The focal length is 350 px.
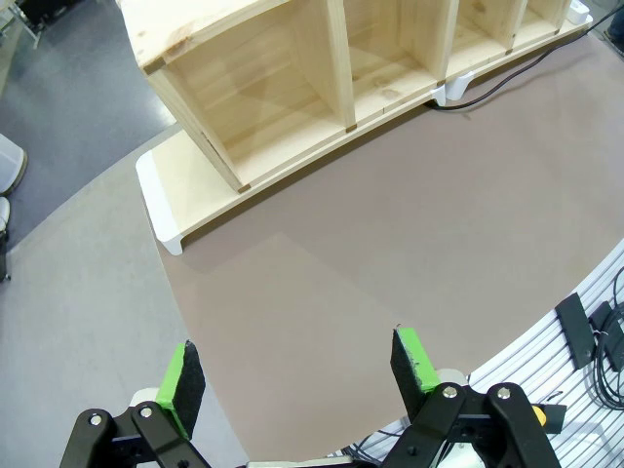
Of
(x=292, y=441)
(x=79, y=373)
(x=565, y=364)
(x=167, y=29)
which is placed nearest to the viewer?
(x=167, y=29)

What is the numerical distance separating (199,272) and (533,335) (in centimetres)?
62.7

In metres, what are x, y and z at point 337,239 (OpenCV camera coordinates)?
(0.040, 0.000, 0.547)

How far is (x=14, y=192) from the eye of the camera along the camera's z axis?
71.12 inches

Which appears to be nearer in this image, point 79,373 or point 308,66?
point 308,66

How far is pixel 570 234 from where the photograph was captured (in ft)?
1.585

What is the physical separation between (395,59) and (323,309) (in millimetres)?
440

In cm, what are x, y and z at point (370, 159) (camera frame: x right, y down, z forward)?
(9.8, -13.5, 58.0)

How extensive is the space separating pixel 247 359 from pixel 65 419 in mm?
1532

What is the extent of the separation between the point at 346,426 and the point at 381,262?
0.250 metres

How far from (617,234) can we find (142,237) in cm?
169.0

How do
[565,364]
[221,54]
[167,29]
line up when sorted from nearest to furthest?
[167,29], [221,54], [565,364]

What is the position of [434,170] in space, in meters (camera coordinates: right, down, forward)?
(0.204, -0.115, 0.556)

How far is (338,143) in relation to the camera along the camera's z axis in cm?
54.0

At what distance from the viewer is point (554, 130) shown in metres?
0.544

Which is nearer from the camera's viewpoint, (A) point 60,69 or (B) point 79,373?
(B) point 79,373

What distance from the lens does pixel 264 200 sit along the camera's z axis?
58.7 cm

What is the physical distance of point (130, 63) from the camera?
1.954 metres

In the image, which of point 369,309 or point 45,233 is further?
point 45,233

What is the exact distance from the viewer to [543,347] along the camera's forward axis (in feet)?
1.837

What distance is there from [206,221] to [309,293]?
19.7 centimetres

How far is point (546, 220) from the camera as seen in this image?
0.499 meters

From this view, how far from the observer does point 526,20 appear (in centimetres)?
55.7
